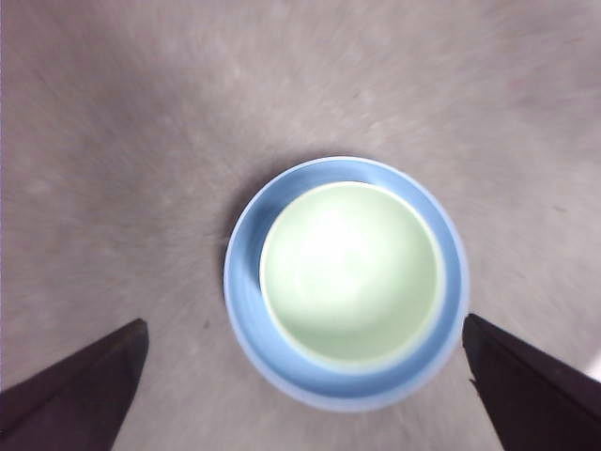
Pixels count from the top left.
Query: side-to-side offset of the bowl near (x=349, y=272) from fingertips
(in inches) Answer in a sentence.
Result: Laterally, the bowl near (x=349, y=272) lies away from the gripper tips by 1.4 inches right.
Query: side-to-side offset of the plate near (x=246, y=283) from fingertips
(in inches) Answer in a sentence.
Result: Laterally, the plate near (x=246, y=283) lies away from the gripper tips by 2.0 inches left.
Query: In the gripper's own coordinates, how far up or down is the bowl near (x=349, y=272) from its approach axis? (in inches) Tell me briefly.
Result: It's 3.7 inches down.
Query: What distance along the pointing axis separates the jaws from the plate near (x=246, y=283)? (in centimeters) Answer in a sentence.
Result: In the pointing direction, the distance still to close between the jaws and the plate near (x=246, y=283) is 20.0 centimeters.
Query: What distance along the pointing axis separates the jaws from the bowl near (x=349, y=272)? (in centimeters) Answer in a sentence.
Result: To be level with the bowl near (x=349, y=272), the gripper must still advance 22.0 centimeters.
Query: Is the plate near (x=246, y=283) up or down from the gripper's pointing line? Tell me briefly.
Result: It's down in the gripper's frame.
